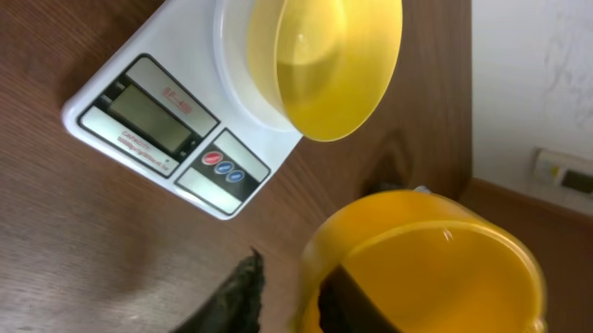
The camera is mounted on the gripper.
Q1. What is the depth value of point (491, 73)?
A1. 56.3 cm or so.

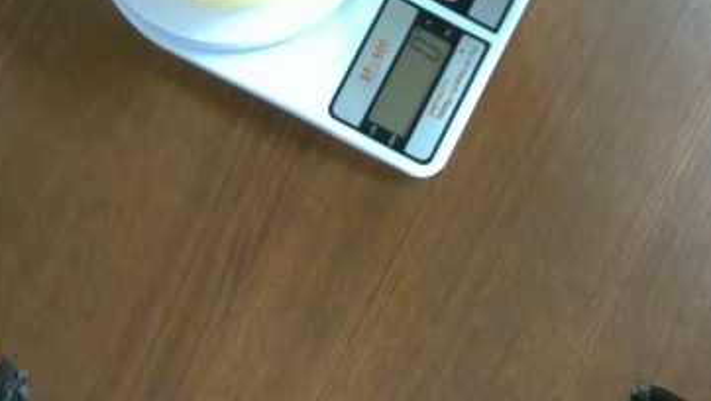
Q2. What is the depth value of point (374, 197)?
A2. 32.3 cm or so.

